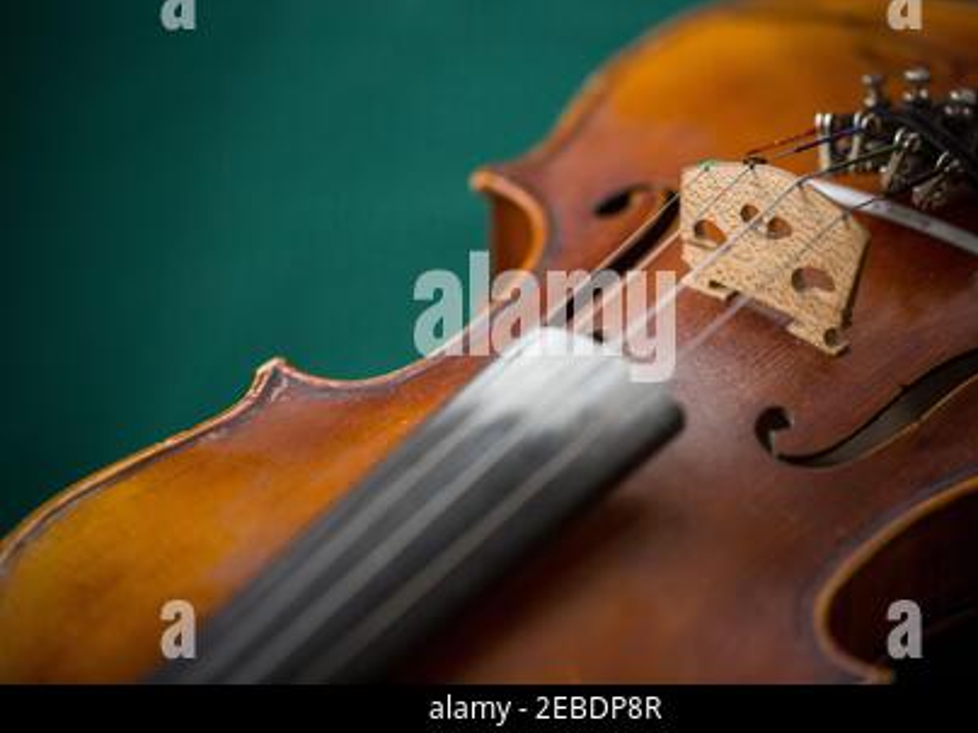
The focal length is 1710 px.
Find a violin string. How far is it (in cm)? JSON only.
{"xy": [369, 511], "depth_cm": 30.9}
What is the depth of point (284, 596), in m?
0.299
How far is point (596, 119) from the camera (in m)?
0.456
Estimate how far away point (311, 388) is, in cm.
35.0
